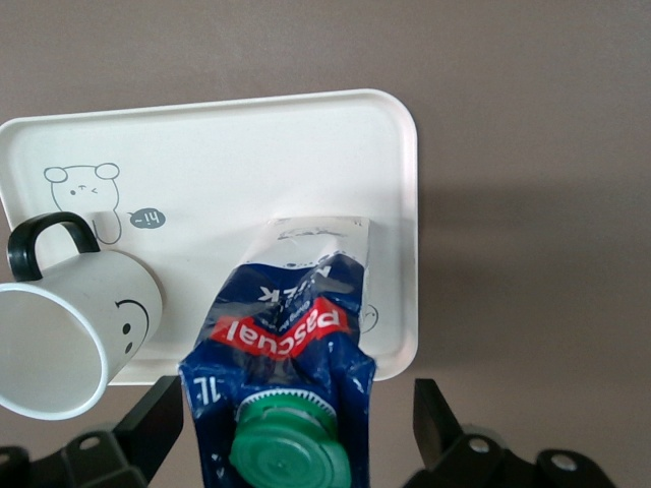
From the viewpoint of this photo, the spot at pixel (204, 18) is twenty-six centimetres away.
The scene depth at the spot at pixel (539, 27) is twenty-five centimetres.
Between the spot at pixel (539, 27) and the spot at pixel (401, 315), the distance is twenty-two centimetres.
The range from the camera to the spot at pixel (591, 247) is twenty-eight centimetres.
